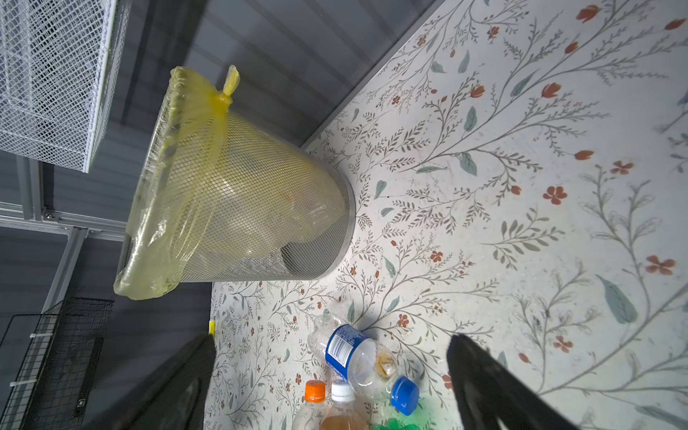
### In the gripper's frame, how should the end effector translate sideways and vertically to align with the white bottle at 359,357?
0.030 m to the right, then 0.188 m down

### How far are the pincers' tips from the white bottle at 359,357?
0.227 m

